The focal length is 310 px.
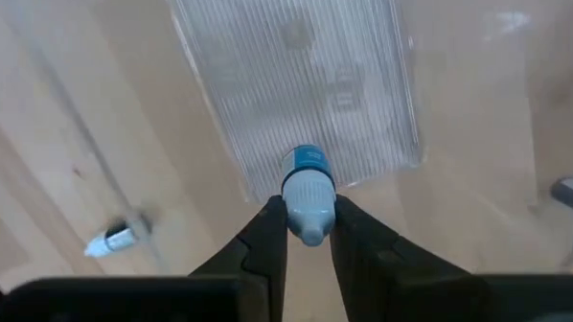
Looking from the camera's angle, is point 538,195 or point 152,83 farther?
point 538,195

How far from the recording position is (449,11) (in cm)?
17.3

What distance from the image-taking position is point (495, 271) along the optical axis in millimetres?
242

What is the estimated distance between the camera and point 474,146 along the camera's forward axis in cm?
20.2

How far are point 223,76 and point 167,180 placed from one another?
83 millimetres

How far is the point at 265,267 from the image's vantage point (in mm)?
65

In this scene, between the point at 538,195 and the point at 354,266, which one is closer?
the point at 354,266

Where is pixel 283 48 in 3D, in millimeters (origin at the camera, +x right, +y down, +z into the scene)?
(-2, -66, 183)

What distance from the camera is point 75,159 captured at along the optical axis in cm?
20.6

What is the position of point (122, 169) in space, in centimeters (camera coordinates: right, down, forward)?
(-11.3, 0.6, 20.9)

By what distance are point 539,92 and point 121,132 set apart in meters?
0.261

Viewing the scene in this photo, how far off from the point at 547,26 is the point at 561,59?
0.073 feet

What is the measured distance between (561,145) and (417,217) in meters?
0.098

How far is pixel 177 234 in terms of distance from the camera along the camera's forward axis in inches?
8.99

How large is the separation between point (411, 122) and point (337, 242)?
135 millimetres

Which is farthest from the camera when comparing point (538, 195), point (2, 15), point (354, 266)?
point (538, 195)

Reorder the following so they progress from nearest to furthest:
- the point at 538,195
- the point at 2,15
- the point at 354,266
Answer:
the point at 354,266 → the point at 2,15 → the point at 538,195

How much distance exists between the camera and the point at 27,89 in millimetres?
189

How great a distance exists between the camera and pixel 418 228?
22.9cm

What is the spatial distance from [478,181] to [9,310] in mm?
240

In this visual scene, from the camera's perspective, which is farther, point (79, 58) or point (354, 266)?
point (79, 58)

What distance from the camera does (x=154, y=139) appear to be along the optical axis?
0.202 m

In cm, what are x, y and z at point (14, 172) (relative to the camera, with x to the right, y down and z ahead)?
(-18.9, 0.8, 20.9)
